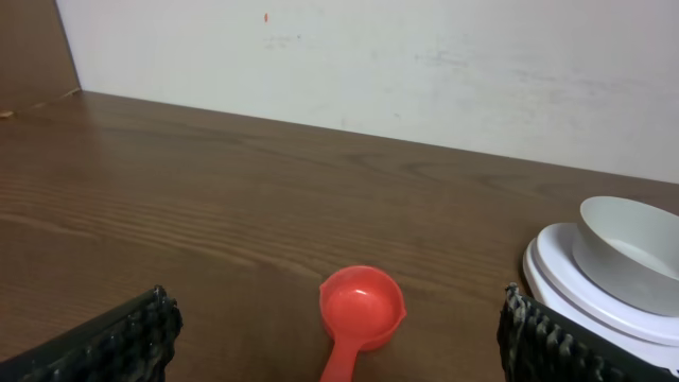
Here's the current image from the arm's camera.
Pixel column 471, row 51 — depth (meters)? 0.530
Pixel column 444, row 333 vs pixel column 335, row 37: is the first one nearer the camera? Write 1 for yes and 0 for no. 1
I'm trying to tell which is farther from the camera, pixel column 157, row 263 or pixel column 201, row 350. pixel column 157, row 263
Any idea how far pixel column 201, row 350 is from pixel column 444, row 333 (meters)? 0.187
